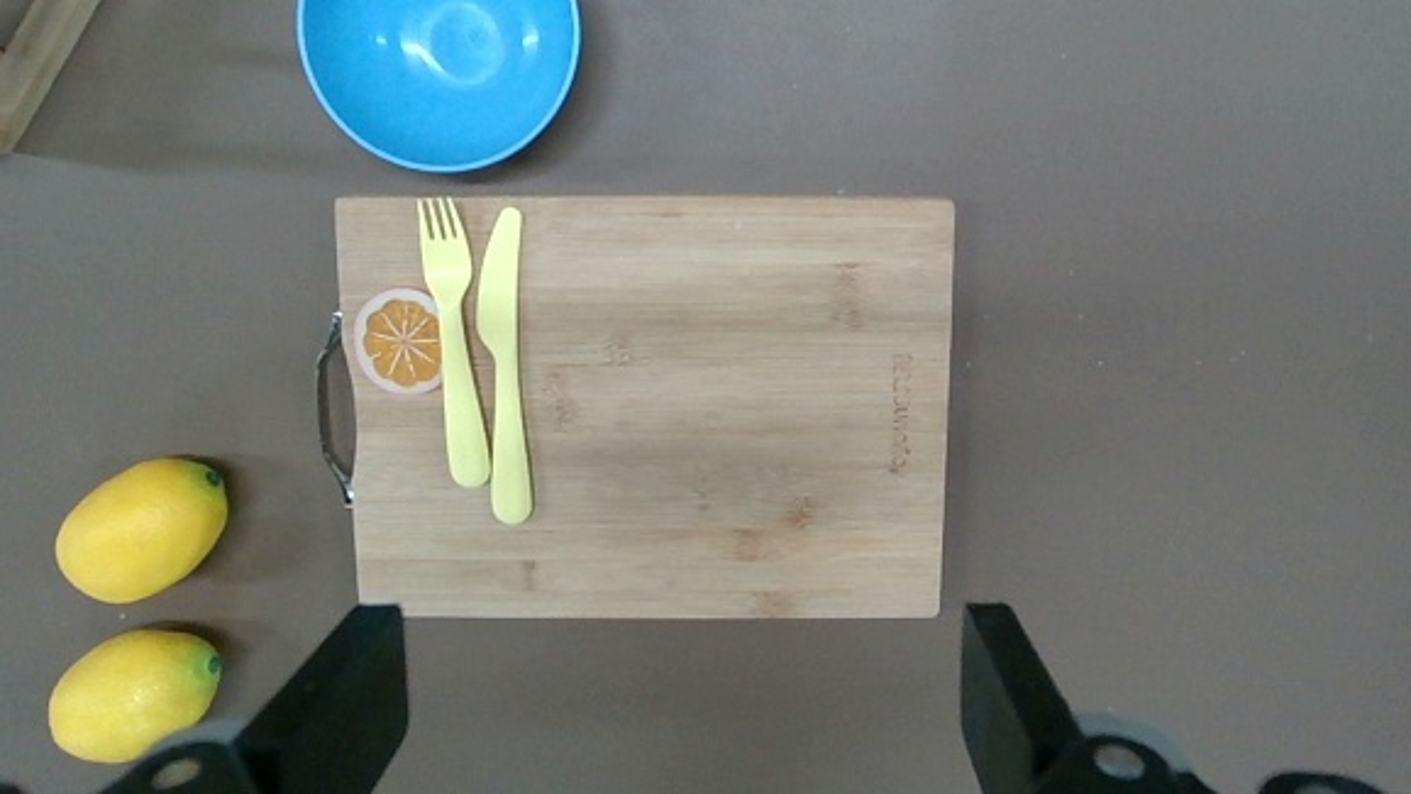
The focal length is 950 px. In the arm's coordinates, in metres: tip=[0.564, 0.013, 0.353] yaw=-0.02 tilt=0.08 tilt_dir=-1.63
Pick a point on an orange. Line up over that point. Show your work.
Orange: at (399, 323)
Spot straight below the gripper: (727, 273)
Gap right in the picture ≈ -0.175 m
Gap up in the picture ≈ -0.022 m
Picture right, in the arm's axes = (cos(yaw), sin(yaw)) = (cos(-0.02), sin(-0.02)) = (1.000, -0.020)
Picture up, in the arm's axes = (-sin(yaw), cos(yaw)) = (0.020, 1.000)
Move = gap right × picture right + gap up × picture up = -0.175 × (1.000, -0.020) + (-0.022) × (0.020, 1.000) = (-0.175, -0.018) m
Goal = tip + move = (0.564, 0.013) + (-0.175, -0.018) = (0.389, -0.005) m
Length of the move = √((-0.175)² + (-0.018)²) = 0.176 m
Lined up to begin with (within 0.02 m)? 0.176 ≥ 0.02, so no
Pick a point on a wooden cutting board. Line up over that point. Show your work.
Wooden cutting board: at (733, 360)
Spot straight below the gripper: (727, 273)
Gap right in the picture ≈ 0.002 m
Gap up in the picture ≈ -0.048 m
Picture right, in the arm's axes = (cos(yaw), sin(yaw)) = (cos(-0.02), sin(-0.02)) = (1.000, -0.020)
Picture up, in the arm's axes = (-sin(yaw), cos(yaw)) = (0.020, 1.000)
Move = gap right × picture right + gap up × picture up = 0.002 × (1.000, -0.020) + (-0.048) × (0.020, 1.000) = (0.001, -0.048) m
Goal = tip + move = (0.564, 0.013) + (0.001, -0.048) = (0.565, -0.035) m
Length of the move = √(0.001² + (-0.048)²) = 0.048 m
Lined up to begin with (within 0.02 m)? 0.048 ≥ 0.02, so no
